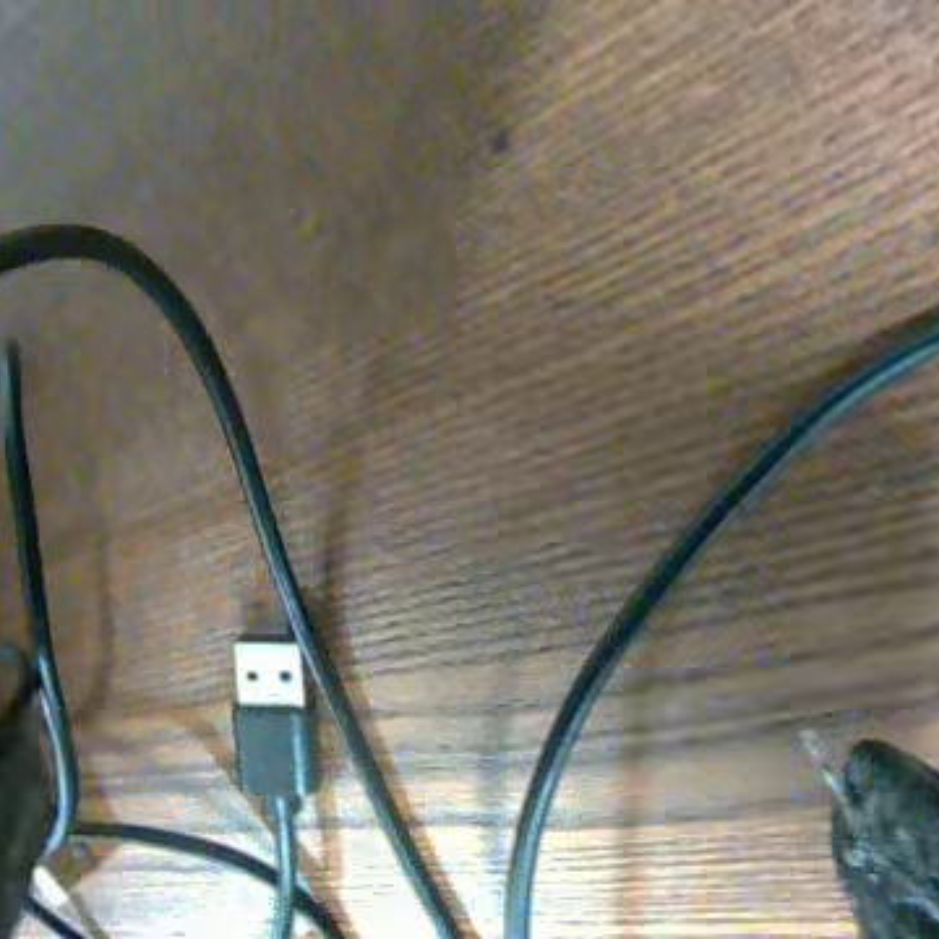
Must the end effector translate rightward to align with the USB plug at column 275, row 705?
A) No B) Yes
A)
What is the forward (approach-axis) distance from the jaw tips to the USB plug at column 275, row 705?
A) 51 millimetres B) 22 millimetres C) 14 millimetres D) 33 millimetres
A)
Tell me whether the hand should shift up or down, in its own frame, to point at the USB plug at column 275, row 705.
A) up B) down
B)
